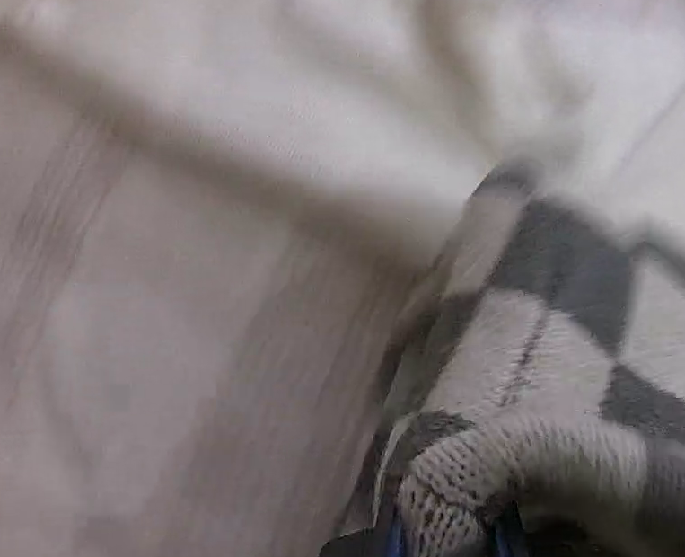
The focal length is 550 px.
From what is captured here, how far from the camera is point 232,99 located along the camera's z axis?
0.306 metres

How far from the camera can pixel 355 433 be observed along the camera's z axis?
24.9 centimetres

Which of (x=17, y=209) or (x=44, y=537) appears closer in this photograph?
(x=44, y=537)

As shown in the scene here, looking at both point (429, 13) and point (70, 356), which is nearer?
point (70, 356)

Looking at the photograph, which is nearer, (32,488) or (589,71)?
(32,488)

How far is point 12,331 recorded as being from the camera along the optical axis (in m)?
0.264

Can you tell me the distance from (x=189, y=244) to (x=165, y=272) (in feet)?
0.062

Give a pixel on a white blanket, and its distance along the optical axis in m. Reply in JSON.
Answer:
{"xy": [232, 77], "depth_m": 0.313}

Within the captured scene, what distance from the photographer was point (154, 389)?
255 mm

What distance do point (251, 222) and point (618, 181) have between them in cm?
21.0

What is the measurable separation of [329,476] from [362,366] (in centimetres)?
5.4

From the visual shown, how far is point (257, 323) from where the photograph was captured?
267 millimetres

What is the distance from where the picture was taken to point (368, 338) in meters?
0.265

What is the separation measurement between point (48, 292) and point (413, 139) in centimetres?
21.6

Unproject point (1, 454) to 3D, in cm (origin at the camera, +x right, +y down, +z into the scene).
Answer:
(-18.5, 8.1, 24.1)

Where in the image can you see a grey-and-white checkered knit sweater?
(636,338)

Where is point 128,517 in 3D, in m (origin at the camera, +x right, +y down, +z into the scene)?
(-0.107, 0.107, 0.232)

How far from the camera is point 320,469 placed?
0.242 m

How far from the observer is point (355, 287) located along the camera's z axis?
0.902 ft
